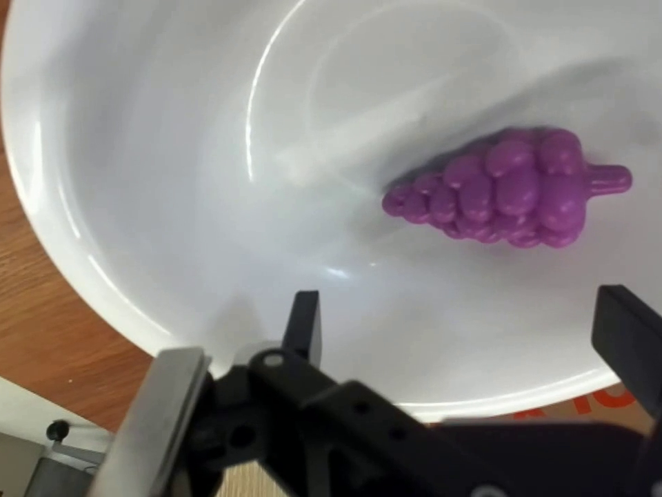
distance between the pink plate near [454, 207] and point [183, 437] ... not found
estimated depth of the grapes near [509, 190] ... 171 mm
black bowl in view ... no
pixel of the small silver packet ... not in frame
